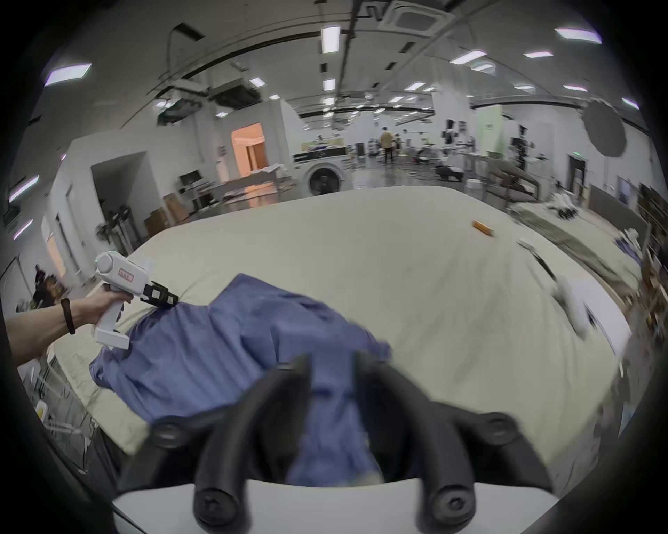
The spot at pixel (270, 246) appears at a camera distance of 0.549 m.
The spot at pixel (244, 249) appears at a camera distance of 0.560 m.
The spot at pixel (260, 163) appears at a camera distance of 6.104 m.
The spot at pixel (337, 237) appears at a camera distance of 0.537 m.
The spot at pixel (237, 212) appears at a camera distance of 1.029 m.
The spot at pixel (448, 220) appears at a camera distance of 0.558 m.
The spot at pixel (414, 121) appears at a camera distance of 6.197 m.
